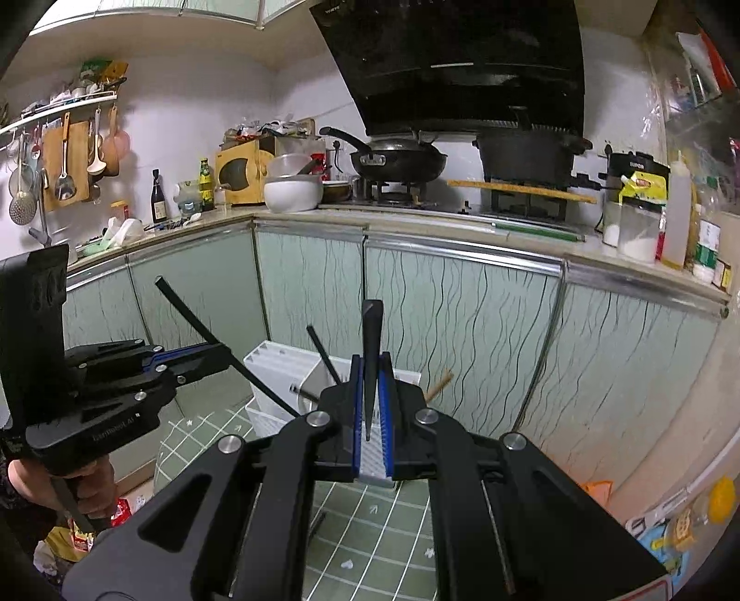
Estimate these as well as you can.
Question: Give me the depth of the spot at (295,335).
A. 95.4 centimetres
B. 639.3 centimetres
C. 179.9 centimetres
D. 339.2 centimetres
Answer: A

Question: Estimate the camera's range to the spot at (356,99).
A. 30.5 centimetres
B. 54.5 centimetres
C. 97.5 centimetres
Answer: C

Question: Depth estimate for the spot at (328,336), please.
A. 150.4 centimetres
B. 48.7 centimetres
C. 85.6 centimetres
D. 27.7 centimetres
Answer: C

Question: Need depth of the spot at (574,168) from the camera.
A. 74.6 centimetres
B. 44.0 centimetres
Answer: A

Question: How far into the scene is the spot at (398,376), counting from the camera?
A. 21.8 centimetres
B. 36.0 centimetres
C. 59.3 centimetres
D. 97.8 centimetres
Answer: B

Question: The spot at (207,172) — depth?
A. 114.4 centimetres
B. 60.7 centimetres
C. 215.8 centimetres
D. 407.0 centimetres
Answer: A

